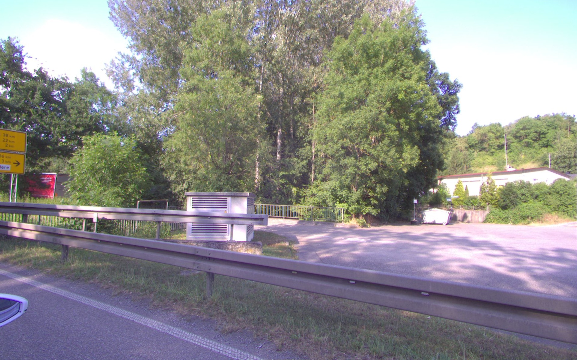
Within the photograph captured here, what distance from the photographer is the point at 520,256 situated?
10.5 metres

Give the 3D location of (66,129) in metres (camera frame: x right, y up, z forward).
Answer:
(-16.03, 3.87, 21.28)

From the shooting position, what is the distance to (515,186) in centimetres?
3926

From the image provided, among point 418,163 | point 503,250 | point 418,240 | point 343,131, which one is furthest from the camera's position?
point 418,163

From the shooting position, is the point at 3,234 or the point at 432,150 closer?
the point at 3,234

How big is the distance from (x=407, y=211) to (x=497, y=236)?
1431 cm

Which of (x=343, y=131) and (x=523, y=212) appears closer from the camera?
(x=343, y=131)

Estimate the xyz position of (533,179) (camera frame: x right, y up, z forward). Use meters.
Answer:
(39.36, 0.97, 47.41)

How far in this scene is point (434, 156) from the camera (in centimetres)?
2337

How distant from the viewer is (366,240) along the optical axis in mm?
14104

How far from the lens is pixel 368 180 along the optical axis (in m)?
21.2

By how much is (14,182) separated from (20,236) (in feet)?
47.9

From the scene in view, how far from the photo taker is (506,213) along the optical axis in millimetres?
38206

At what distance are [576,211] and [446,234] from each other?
109 feet

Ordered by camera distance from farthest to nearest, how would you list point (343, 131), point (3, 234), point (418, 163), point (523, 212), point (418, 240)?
1. point (523, 212)
2. point (418, 163)
3. point (343, 131)
4. point (418, 240)
5. point (3, 234)

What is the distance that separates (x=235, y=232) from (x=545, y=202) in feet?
143

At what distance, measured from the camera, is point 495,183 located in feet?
132

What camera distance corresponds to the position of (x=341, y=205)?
20964mm

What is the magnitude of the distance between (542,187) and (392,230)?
33041 mm

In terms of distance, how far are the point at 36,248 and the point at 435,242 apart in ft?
48.0

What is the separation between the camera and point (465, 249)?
1178 centimetres

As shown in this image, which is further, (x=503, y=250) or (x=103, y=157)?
(x=103, y=157)

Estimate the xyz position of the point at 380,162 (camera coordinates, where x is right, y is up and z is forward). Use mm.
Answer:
(6143, 1509, 19835)
